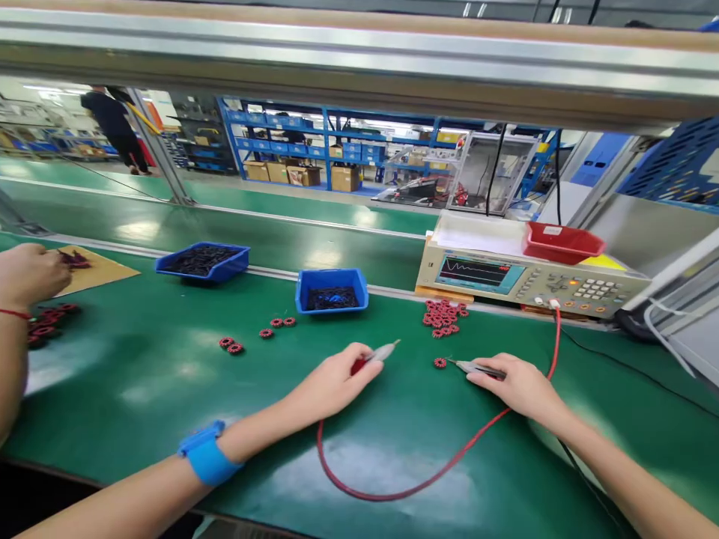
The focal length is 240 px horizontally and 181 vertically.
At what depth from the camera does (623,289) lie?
360mm

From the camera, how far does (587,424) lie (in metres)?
0.20

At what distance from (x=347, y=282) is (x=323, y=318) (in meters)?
0.12

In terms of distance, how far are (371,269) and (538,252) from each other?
1345mm

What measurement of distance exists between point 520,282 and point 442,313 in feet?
0.58

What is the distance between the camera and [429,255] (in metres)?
0.45

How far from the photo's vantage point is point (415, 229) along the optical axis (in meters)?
1.44

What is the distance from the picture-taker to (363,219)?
5376mm

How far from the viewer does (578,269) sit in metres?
0.37

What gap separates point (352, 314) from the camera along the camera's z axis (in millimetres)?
456

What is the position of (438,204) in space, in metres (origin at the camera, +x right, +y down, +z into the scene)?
(0.544, -0.590, 1.565)

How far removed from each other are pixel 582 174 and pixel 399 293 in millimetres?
955

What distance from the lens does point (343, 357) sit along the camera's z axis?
0.956 feet

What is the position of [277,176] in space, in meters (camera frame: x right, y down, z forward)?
(-1.558, -2.423, 5.015)

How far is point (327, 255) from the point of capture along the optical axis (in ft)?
6.58

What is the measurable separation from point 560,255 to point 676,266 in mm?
188

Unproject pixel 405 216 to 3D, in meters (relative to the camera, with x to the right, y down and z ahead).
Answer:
(0.273, -0.403, 1.350)

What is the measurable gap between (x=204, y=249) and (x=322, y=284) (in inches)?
11.41
